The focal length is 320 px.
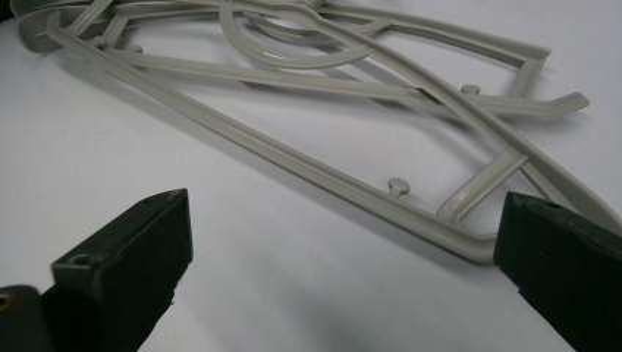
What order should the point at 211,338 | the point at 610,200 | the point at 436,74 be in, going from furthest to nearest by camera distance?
the point at 436,74 → the point at 610,200 → the point at 211,338

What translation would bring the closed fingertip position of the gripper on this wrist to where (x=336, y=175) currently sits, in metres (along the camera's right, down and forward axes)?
(0.005, -0.007, 0.057)

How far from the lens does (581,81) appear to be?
7.79 inches

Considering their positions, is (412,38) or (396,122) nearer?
(396,122)

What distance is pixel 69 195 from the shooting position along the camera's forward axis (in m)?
0.17

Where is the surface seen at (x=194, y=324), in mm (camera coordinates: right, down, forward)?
(-49, 63, 133)

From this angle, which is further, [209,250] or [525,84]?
[525,84]

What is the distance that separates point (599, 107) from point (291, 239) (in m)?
0.19

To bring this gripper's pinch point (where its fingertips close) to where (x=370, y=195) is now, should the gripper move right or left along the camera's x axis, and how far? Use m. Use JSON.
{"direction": "right", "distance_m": 0.021}

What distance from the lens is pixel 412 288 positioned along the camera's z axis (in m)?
0.14

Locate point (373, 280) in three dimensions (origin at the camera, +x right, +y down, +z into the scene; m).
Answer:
(0.027, 0.046, 0.138)

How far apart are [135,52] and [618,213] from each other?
1.017 ft

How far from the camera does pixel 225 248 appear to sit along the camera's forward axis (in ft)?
0.50

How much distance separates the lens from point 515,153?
0.16m

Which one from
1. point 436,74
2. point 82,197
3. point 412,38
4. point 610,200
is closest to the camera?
point 610,200

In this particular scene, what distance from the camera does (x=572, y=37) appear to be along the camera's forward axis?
0.728 ft

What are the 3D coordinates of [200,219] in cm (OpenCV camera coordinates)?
(-5.6, 2.2, 16.2)

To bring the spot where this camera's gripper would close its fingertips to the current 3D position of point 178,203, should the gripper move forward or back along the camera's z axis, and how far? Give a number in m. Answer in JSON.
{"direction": "back", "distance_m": 0.036}

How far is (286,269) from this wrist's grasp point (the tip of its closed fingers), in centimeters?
5.2

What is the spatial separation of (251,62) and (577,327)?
0.734 ft

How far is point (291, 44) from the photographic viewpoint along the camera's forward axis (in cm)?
23.9

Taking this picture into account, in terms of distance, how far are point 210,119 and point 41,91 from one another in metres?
0.14

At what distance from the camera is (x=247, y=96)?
212mm

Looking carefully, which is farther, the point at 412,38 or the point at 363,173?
the point at 412,38

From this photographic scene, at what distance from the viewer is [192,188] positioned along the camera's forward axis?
0.17 meters

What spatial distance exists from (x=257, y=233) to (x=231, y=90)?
0.11m

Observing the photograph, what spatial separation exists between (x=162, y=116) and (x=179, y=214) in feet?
0.50
